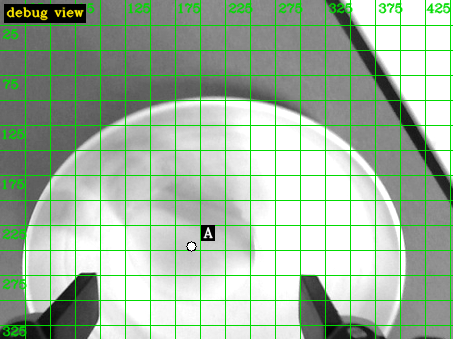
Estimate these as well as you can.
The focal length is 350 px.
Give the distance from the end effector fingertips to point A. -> 3.5 cm.
